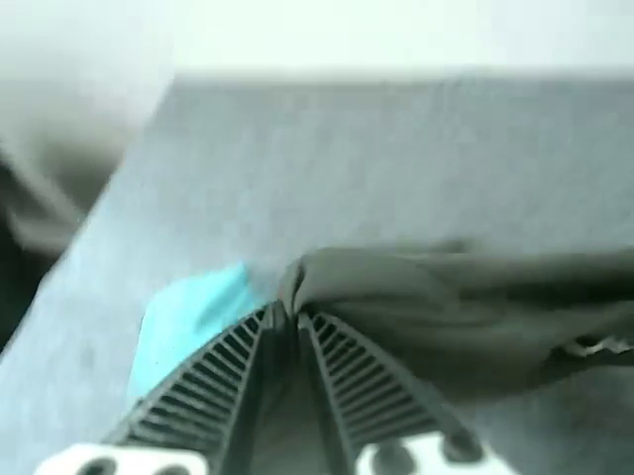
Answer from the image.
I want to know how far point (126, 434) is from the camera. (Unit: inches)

around 3.2 inches

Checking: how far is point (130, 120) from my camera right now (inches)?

around 26.6 inches

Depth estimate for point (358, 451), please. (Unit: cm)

around 7.8 centimeters

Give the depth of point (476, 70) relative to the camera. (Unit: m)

around 0.459 meters

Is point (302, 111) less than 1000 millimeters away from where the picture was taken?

yes

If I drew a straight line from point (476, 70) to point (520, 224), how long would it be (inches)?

around 7.4 inches

